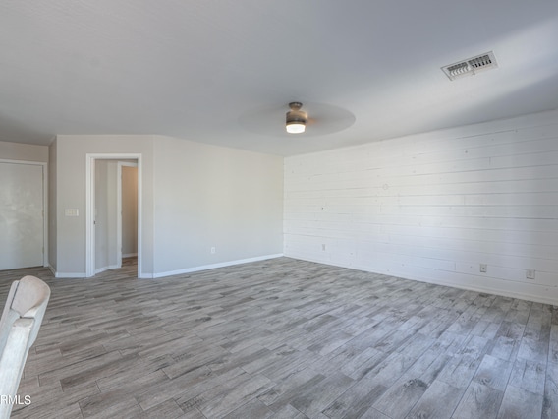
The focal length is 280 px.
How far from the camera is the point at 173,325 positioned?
2963mm

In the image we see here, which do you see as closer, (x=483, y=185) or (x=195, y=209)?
(x=483, y=185)

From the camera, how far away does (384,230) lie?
5.26 metres

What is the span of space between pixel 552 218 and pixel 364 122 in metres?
2.70

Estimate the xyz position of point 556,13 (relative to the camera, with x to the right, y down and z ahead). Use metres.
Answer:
(1.79, -1.27, 1.84)

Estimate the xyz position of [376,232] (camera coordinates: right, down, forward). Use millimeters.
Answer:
(1856, 438, 5368)

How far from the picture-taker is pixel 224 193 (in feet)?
19.1

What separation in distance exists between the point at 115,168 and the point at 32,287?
5732 millimetres

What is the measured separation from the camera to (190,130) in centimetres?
453

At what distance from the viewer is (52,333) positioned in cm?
271

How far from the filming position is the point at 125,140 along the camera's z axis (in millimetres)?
4836

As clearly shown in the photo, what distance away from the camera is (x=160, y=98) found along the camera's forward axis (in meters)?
3.20

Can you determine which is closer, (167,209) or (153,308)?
(153,308)

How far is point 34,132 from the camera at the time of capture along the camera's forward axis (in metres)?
4.55

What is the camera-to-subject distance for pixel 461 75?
268 cm

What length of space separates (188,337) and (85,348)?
864 millimetres

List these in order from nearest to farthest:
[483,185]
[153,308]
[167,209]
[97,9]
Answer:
[97,9]
[153,308]
[483,185]
[167,209]

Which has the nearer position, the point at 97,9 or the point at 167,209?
the point at 97,9

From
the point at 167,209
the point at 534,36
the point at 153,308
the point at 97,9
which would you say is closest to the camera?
the point at 97,9

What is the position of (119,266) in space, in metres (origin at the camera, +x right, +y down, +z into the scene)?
(-3.27, 1.15, 5.69)

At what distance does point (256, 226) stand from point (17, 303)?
19.1ft

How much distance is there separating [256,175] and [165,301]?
11.6 feet

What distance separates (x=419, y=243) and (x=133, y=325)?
14.4ft
